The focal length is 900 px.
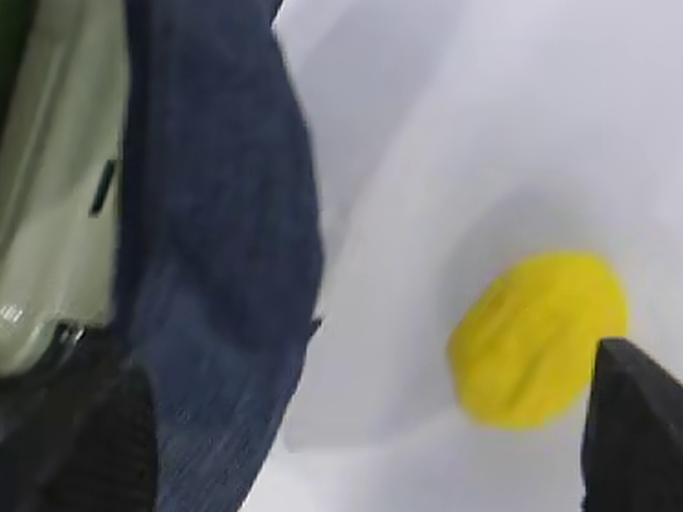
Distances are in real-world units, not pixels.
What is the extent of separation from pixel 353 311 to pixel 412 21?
12.8cm

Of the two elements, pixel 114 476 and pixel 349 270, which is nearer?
pixel 114 476

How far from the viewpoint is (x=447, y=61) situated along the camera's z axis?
374 mm

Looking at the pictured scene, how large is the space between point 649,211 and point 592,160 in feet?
0.096

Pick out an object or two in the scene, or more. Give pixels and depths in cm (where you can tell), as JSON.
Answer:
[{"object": "lemon", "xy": [537, 340], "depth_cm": 33.4}, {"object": "lunch box", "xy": [55, 156]}]

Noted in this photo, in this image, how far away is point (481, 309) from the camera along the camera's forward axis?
34.8cm

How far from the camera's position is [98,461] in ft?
0.325

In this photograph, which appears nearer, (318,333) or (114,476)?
(114,476)

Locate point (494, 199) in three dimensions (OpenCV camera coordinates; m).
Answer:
(0.061, -0.023, 0.354)

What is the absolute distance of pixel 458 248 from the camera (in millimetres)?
358

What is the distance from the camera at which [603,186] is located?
33.5 centimetres

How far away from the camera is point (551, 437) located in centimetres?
32.8

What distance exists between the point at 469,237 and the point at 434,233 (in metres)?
0.015

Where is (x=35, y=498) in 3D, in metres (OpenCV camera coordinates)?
(-0.027, 0.022, 0.083)

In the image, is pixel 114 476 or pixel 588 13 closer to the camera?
pixel 114 476

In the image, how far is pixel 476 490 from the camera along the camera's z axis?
0.338 meters

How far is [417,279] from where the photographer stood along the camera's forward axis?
36.4 centimetres

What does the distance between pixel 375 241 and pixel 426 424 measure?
0.255 ft
